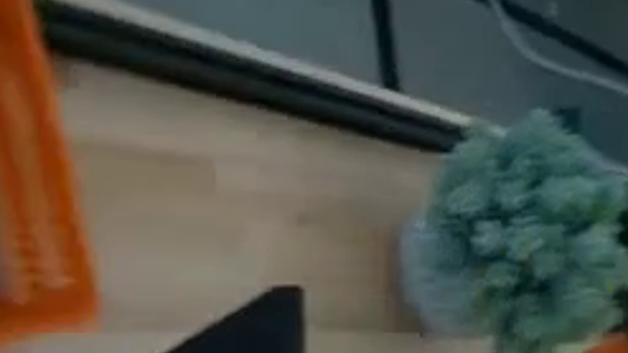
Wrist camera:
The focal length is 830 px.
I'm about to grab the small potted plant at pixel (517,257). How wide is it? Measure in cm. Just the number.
12.7
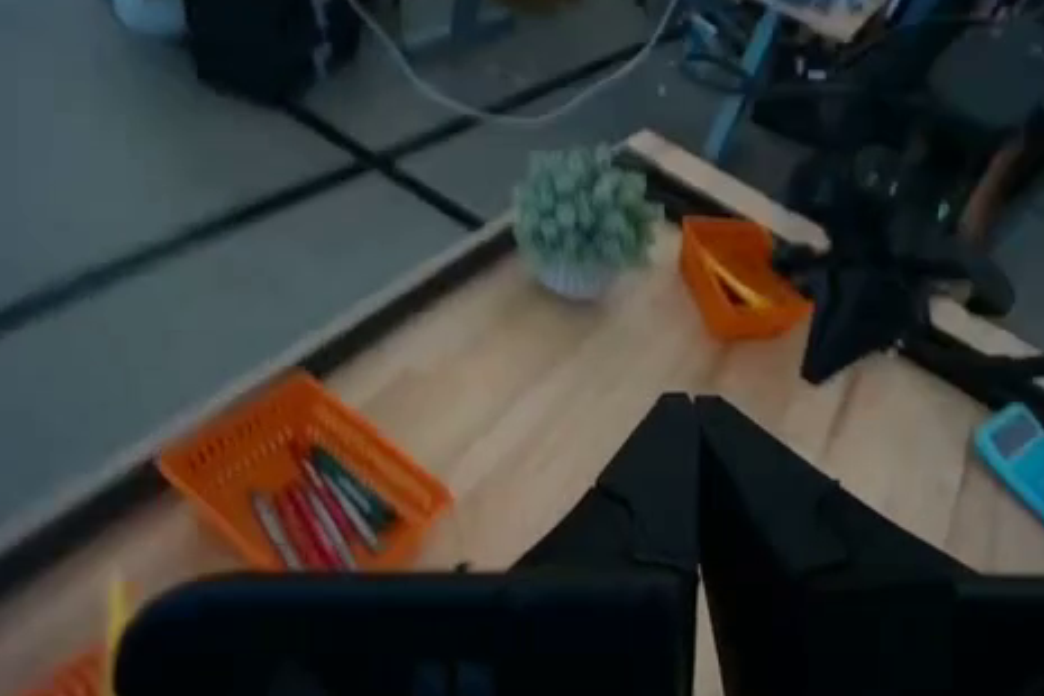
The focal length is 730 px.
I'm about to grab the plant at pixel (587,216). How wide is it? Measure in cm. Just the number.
14.1
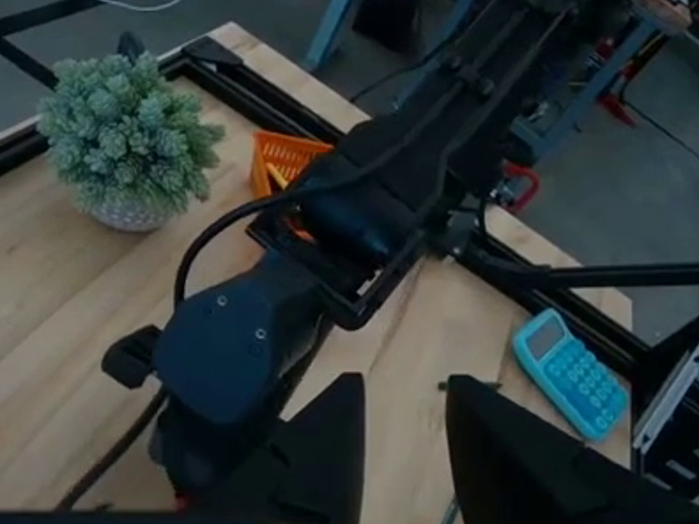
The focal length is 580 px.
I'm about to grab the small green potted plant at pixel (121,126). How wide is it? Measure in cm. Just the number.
12.6
